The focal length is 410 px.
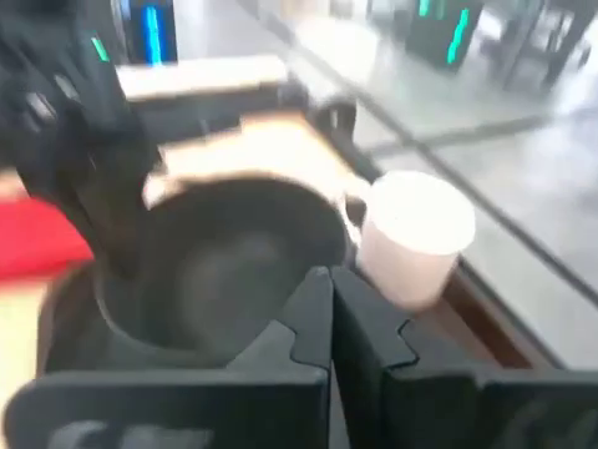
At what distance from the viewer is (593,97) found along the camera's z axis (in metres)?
3.133

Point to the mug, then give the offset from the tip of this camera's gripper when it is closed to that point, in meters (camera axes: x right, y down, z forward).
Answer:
(414,237), offset (0.080, -0.008, 0.204)

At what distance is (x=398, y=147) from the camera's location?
230.3cm

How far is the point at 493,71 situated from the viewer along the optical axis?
129.46 inches

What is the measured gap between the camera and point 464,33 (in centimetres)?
305.1

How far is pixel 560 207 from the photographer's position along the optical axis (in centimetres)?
203.2

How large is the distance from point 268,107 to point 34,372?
44.7 centimetres

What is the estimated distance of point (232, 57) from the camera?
2.959m

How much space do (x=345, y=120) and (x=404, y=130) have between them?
1976 millimetres

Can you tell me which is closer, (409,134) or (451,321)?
(451,321)

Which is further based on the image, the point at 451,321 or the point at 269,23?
the point at 269,23

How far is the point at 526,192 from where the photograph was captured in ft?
6.901

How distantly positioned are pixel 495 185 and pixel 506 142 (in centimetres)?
51.6

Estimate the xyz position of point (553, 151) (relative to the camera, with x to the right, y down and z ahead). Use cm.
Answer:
(155.6, -44.5, 245.4)

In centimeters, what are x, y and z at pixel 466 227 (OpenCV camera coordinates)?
(13.5, 0.2, 32.5)

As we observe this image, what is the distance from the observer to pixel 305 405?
0.034 m

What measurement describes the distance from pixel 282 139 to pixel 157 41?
2.175 metres

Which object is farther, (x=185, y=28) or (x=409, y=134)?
(x=185, y=28)
